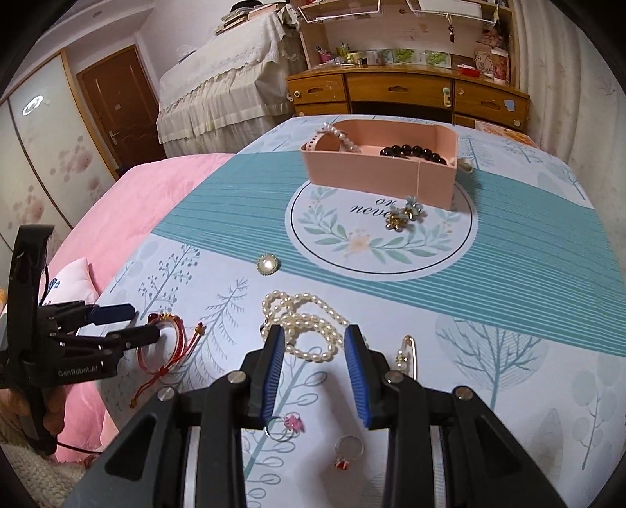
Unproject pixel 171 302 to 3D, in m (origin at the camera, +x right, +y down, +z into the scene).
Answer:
(-0.145, 0.034, 0.211)

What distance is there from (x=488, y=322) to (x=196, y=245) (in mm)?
298

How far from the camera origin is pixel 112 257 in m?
0.572

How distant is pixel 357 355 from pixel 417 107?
1.152 metres

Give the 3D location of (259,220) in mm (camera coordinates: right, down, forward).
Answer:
(-61, -54, 259)

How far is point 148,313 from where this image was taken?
8.22 inches

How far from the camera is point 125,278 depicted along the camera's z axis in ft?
0.858

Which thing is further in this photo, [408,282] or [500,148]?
[500,148]

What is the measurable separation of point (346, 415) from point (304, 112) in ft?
4.508

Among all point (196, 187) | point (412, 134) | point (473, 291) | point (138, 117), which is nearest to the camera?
point (473, 291)

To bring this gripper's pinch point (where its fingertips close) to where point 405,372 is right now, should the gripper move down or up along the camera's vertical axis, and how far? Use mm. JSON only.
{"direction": "down", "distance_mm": 27}

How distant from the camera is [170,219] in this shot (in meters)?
0.326

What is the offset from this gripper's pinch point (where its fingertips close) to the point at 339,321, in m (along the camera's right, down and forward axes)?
(0.016, 0.000, 0.034)

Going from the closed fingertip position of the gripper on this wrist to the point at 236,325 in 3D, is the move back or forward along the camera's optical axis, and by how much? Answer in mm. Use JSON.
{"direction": "forward", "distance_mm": 50}

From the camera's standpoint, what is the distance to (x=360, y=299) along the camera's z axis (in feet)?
0.563

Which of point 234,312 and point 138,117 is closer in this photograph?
point 234,312

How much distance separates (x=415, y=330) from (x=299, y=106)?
1340 mm

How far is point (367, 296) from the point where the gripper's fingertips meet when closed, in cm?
6.0

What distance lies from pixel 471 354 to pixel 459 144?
13.42 inches

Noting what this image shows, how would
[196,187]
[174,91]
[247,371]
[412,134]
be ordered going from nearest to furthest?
[247,371]
[412,134]
[196,187]
[174,91]

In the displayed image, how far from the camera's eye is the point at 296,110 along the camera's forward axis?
1.122 m

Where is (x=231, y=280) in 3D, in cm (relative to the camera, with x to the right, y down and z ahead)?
(-7.6, 1.0, 21.1)

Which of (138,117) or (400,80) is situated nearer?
(400,80)

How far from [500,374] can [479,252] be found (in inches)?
4.21

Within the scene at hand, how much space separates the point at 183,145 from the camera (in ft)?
5.372

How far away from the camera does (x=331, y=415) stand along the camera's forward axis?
125 millimetres

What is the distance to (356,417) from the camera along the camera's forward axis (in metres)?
0.121
